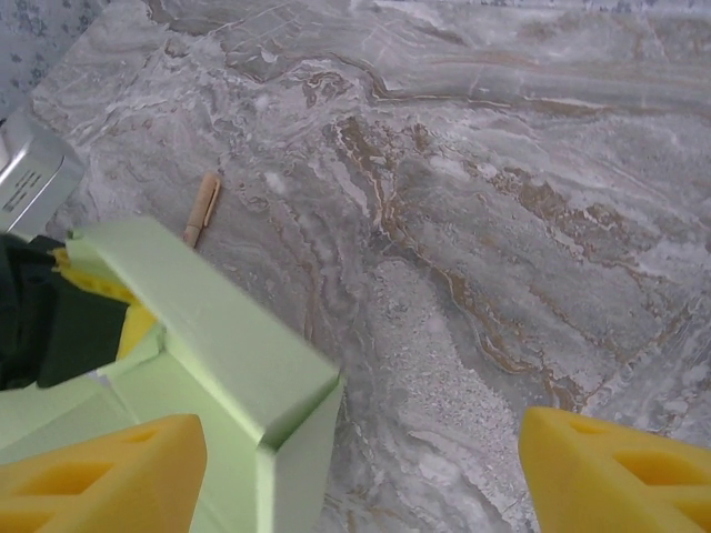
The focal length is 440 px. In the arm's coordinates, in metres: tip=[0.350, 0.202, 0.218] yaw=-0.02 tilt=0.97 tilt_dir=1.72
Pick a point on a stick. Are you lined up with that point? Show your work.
Stick: at (202, 208)
Going straight down, the gripper lands at: (440, 478)
Error right in the picture ≈ -0.191 m
Error up in the picture ≈ 0.229 m
Picture right, in the arm's axes = (cos(yaw), sin(yaw)) = (cos(-0.02), sin(-0.02)) = (1.000, -0.020)
Picture up, in the arm's axes = (-sin(yaw), cos(yaw)) = (0.020, 1.000)
Move = error right · picture right + error up · picture up = -0.191 · (1.000, -0.020) + 0.229 · (0.020, 1.000) = (-0.186, 0.233) m
Target = tip + move = (0.350, 0.202) + (-0.186, 0.233) = (0.164, 0.435) m
Distance to move = √((-0.186)² + 0.233²) = 0.298 m
Lined up (within 0.02 m)? 0.298 ≥ 0.02, so no
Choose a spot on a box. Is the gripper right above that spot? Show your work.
Box: at (206, 328)
Going straight down, the gripper lands at: (440, 478)
Error right in the picture ≈ -0.072 m
Error up in the picture ≈ 0.048 m
Picture right, in the arm's axes = (cos(yaw), sin(yaw)) = (cos(-0.02), sin(-0.02)) = (1.000, -0.020)
Picture up, in the arm's axes = (-sin(yaw), cos(yaw)) = (0.020, 1.000)
Move = error right · picture right + error up · picture up = -0.072 · (1.000, -0.020) + 0.048 · (0.020, 1.000) = (-0.071, 0.049) m
Target = tip + move = (0.350, 0.202) + (-0.071, 0.049) = (0.279, 0.251) m
Distance to move = √((-0.071)² + 0.049²) = 0.086 m
Lined up (within 0.02 m)? 0.086 ≥ 0.02, so no
